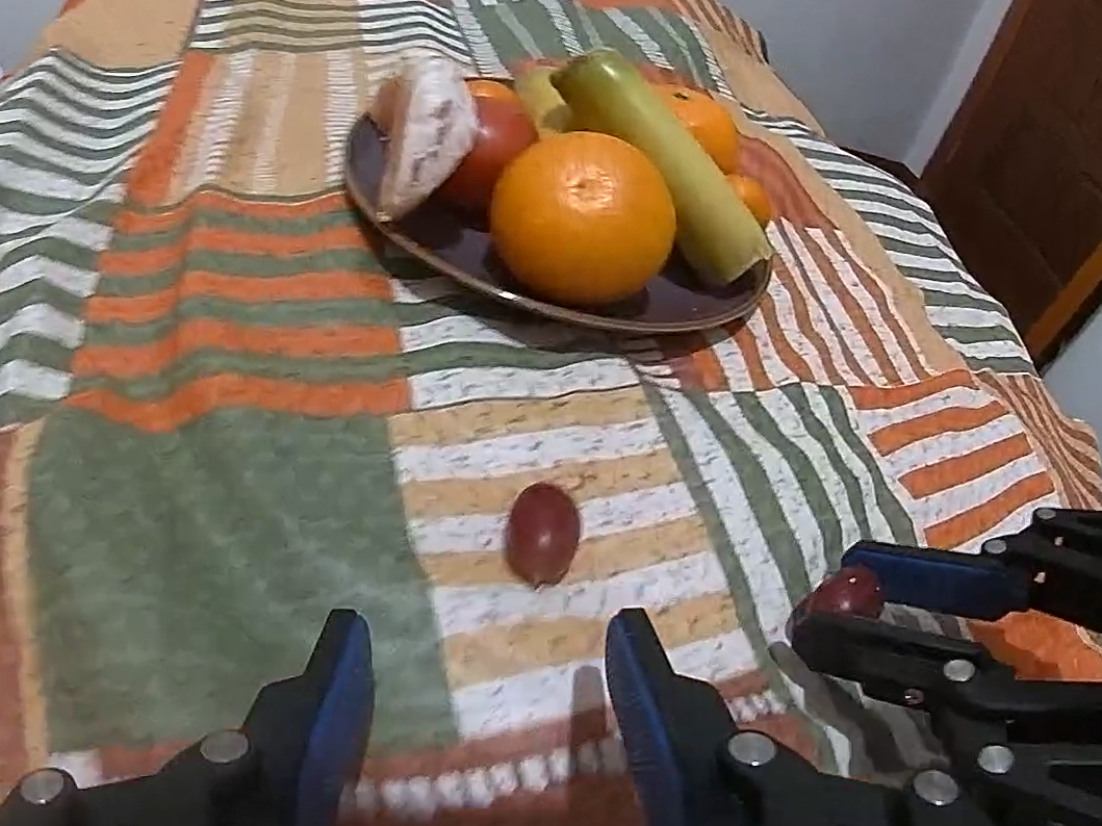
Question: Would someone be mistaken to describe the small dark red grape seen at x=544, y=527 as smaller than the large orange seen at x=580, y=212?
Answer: no

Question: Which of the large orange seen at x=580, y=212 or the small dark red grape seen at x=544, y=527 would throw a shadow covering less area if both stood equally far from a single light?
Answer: the small dark red grape

